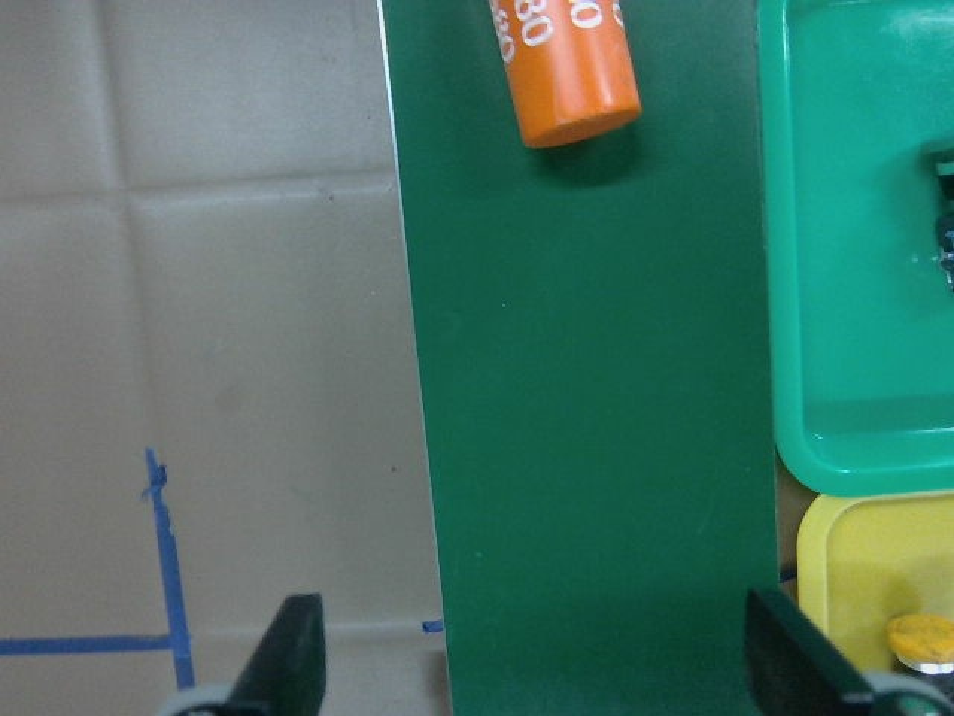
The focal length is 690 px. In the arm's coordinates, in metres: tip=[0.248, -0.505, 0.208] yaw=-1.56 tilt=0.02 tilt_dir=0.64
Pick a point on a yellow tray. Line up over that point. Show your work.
Yellow tray: at (875, 555)
Spot straight below the gripper: (513, 471)
Error right in the picture ≈ 0.195 m
Error up in the picture ≈ -0.066 m
Picture right, in the arm's axes = (cos(yaw), sin(yaw)) = (cos(-1.56), sin(-1.56)) = (0.011, -1.000)
Picture up, in the arm's axes = (-sin(yaw), cos(yaw)) = (1.000, 0.011)
Move = error right × picture right + error up × picture up = 0.195 × (0.011, -1.000) + (-0.066) × (1.000, 0.011) = (-0.064, -0.196) m
New position = tip + move = (0.248, -0.505) + (-0.064, -0.196) = (0.184, -0.701) m
Distance to move = √((-0.064)² + (-0.196)²) = 0.206 m
Lined up before the move (within 0.02 m)? 0.206 ≥ 0.02, so no
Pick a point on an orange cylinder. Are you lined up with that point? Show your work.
Orange cylinder: at (564, 51)
Spot straight below the gripper: (513, 471)
Error right in the picture ≈ 0.018 m
Error up in the picture ≈ 0.161 m
Picture right, in the arm's axes = (cos(yaw), sin(yaw)) = (cos(-1.56), sin(-1.56)) = (0.011, -1.000)
Picture up, in the arm's axes = (-sin(yaw), cos(yaw)) = (1.000, 0.011)
Move = error right × picture right + error up × picture up = 0.018 × (0.011, -1.000) + 0.161 × (1.000, 0.011) = (0.161, -0.016) m
New position = tip + move = (0.248, -0.505) + (0.161, -0.016) = (0.409, -0.521) m
Distance to move = √(0.161² + (-0.016)²) = 0.162 m
Lined up (within 0.02 m)? 0.162 ≥ 0.02, so no
